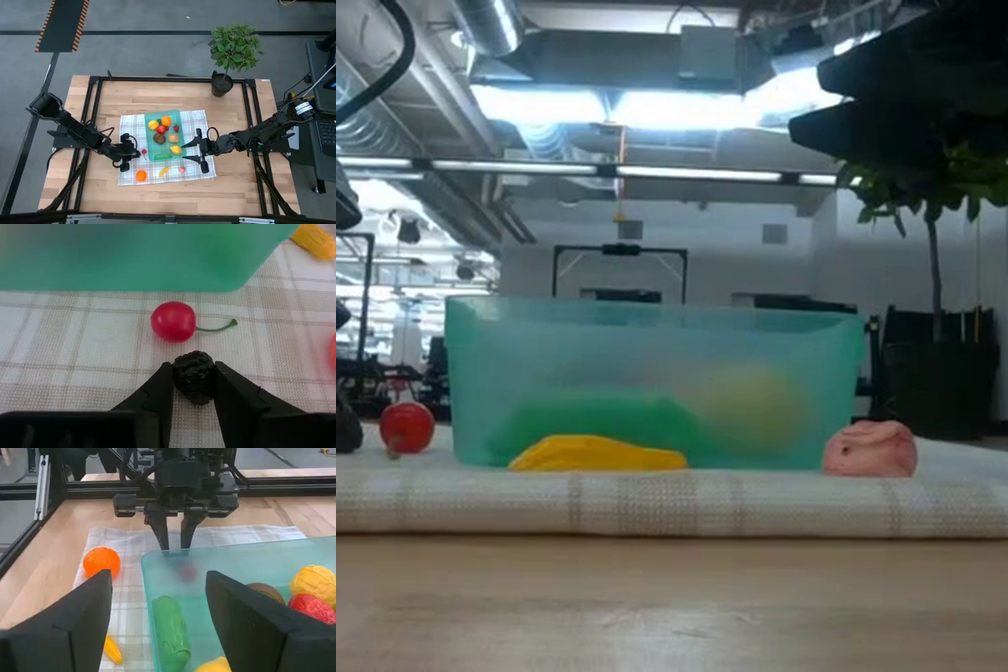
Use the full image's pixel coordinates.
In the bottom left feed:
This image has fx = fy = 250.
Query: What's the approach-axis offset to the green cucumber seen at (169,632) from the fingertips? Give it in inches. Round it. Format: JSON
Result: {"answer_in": 4}
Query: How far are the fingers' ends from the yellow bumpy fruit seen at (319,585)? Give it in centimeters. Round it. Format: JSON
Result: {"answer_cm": 24}
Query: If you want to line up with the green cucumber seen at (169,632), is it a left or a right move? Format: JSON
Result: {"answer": "right"}
